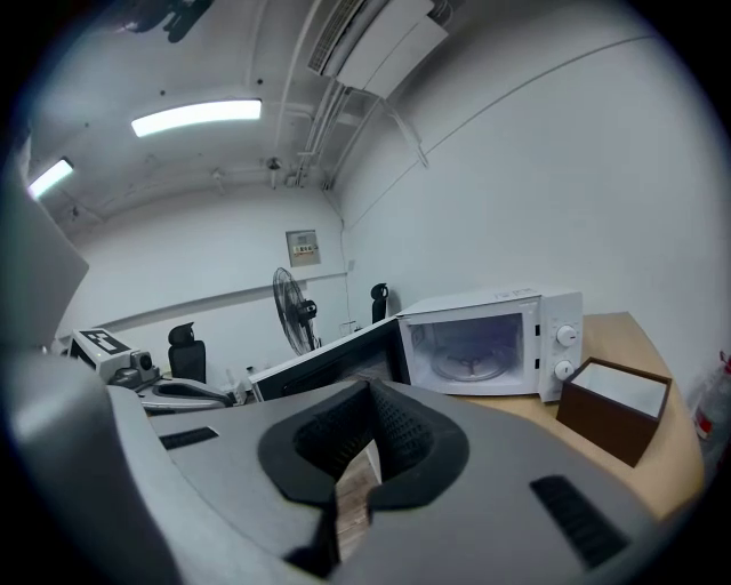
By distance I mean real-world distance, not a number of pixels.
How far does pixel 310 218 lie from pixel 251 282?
4.451 feet

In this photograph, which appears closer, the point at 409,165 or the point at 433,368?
the point at 433,368

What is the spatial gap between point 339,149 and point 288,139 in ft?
2.46

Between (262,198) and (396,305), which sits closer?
(396,305)

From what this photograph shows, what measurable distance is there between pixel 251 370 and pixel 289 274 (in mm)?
1911

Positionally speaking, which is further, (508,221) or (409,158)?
(409,158)

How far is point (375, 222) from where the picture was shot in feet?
6.86

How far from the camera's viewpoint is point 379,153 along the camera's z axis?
1725 mm

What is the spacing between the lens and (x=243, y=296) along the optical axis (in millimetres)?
2164

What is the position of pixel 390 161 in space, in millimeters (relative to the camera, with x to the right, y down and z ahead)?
(245, -1458, 1633)

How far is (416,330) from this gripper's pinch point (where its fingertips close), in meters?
0.55

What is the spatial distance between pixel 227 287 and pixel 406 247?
2386 millimetres

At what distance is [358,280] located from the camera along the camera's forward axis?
265.3cm

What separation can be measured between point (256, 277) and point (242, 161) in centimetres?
169.8

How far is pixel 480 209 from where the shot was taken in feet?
3.37

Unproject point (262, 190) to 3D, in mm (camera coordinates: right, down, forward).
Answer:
(-1689, -1658, 2279)

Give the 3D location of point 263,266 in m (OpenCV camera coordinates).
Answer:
(-1.512, -0.391, 2.273)

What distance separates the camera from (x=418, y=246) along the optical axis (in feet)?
5.24

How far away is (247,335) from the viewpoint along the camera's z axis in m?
2.15

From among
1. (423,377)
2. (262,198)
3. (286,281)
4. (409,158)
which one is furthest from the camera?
(262,198)

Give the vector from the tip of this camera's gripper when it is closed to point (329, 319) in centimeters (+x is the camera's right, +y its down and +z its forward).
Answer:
(-59.9, 35.3, 258.4)

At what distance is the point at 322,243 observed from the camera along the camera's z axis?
106.85 inches

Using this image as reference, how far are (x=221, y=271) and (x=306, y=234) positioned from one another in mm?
1386

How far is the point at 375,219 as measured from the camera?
2.08m

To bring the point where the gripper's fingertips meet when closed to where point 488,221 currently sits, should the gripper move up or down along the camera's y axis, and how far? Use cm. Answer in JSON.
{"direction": "up", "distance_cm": 55.3}

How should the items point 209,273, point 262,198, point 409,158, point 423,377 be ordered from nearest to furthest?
point 423,377 < point 409,158 < point 209,273 < point 262,198

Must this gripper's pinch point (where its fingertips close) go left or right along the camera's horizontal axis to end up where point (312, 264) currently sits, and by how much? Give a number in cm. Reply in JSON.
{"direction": "left", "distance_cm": 85.9}
